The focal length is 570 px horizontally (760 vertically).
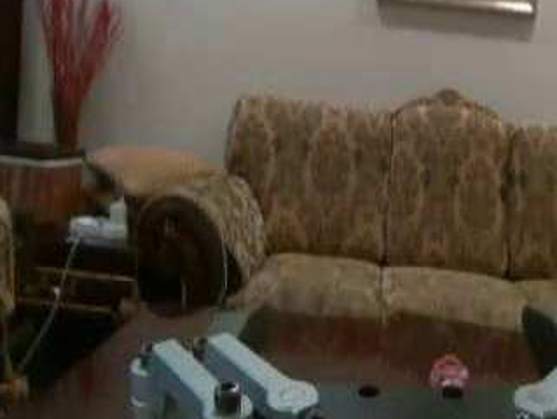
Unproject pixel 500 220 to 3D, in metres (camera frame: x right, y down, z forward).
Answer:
(0.967, 0.040, 2.375)

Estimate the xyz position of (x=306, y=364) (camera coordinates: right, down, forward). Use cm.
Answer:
(6.5, 24.7, 125.9)

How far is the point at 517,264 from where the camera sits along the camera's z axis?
7.645ft

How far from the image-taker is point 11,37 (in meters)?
2.960

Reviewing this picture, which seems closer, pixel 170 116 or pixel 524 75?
pixel 524 75

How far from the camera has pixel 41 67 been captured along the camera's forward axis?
304.9 cm

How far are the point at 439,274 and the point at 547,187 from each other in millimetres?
592

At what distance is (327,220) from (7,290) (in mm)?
1265

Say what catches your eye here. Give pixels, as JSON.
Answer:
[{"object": "red can", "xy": [449, 372]}]

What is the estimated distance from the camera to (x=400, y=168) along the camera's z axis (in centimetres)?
247.3

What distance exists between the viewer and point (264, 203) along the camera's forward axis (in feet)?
8.290

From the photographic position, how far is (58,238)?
7.285 feet

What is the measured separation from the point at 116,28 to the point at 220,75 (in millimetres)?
560

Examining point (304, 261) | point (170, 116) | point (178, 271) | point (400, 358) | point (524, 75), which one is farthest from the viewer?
point (170, 116)

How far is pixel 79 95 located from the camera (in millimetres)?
2863

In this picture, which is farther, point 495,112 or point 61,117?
point 61,117

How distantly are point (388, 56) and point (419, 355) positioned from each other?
1642 mm

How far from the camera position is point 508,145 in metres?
2.413
